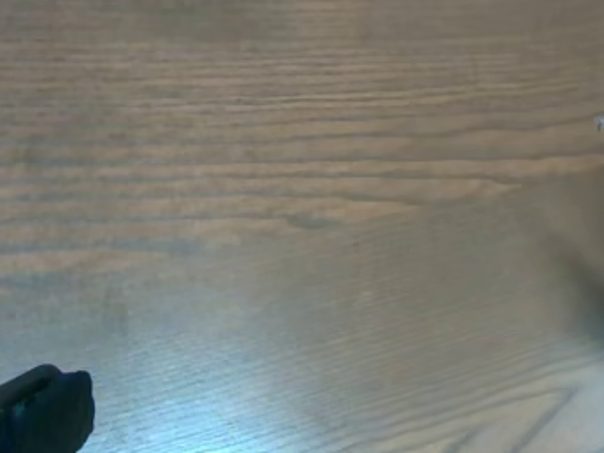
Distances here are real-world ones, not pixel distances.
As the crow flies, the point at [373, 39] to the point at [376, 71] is 2.4 cm.
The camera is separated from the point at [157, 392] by 36.3 cm.
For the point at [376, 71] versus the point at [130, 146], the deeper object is the point at [376, 71].
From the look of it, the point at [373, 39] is 41.8 cm from the camera.
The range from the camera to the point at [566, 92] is 48.5 cm.
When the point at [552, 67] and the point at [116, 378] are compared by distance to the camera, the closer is the point at [116, 378].
